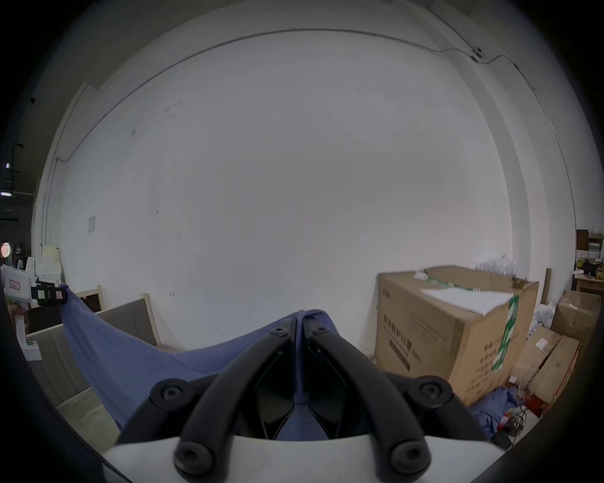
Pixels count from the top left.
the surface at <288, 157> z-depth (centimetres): 90.6
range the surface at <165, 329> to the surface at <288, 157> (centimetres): 144.3
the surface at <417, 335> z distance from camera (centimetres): 43.2
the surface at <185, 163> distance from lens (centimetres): 94.1
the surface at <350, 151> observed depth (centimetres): 88.5
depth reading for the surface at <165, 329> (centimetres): 96.0
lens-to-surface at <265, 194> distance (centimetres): 91.4
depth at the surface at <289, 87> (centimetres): 89.6
